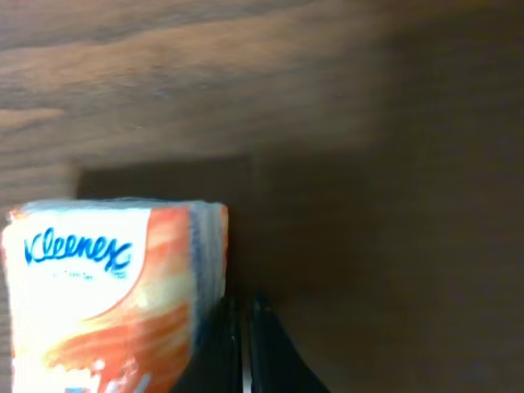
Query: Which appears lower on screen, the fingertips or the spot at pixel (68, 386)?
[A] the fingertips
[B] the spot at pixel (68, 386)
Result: B
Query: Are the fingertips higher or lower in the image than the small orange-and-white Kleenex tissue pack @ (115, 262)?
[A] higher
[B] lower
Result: B
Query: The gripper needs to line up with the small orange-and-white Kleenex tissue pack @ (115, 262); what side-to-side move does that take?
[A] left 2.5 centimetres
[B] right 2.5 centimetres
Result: A
